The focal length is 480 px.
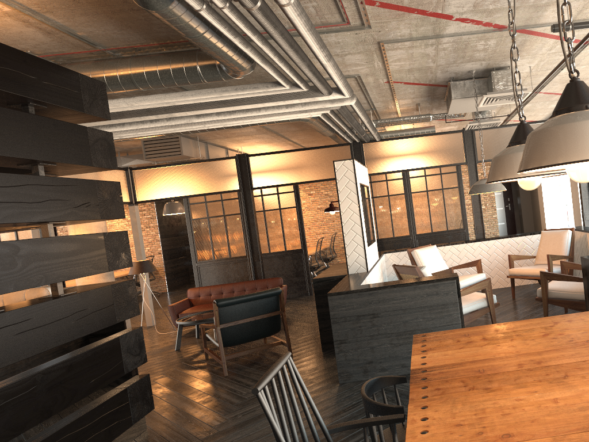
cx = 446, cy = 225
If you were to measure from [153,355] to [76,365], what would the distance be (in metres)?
3.48

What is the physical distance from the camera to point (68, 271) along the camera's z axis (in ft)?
10.2

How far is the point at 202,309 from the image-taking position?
23.6ft

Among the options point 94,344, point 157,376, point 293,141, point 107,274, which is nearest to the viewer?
point 94,344

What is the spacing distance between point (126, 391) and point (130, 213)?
572 cm

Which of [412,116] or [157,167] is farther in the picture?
[157,167]

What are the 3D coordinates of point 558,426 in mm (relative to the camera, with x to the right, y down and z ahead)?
(340, 604, 1439)

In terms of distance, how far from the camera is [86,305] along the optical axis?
3235 millimetres

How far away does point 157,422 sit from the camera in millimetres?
3912

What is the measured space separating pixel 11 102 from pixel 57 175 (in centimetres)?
80

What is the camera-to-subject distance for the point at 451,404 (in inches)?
66.7

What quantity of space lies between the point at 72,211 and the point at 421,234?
261 inches

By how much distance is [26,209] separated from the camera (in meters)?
2.84

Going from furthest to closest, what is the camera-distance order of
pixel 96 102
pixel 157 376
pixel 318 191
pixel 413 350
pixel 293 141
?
pixel 318 191
pixel 293 141
pixel 157 376
pixel 96 102
pixel 413 350

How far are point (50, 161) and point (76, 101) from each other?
0.56 m

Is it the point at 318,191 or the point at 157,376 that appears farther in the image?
the point at 318,191

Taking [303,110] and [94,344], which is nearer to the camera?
[94,344]

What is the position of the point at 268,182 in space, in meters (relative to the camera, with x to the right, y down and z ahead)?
(-3.08, -0.76, 8.31)

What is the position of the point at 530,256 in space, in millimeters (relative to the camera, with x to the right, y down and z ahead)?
(1263, 465, 7156)

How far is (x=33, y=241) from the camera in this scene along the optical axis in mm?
2864

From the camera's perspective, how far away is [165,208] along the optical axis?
10147mm

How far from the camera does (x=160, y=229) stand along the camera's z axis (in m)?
12.9

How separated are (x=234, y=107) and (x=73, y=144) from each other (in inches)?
68.2
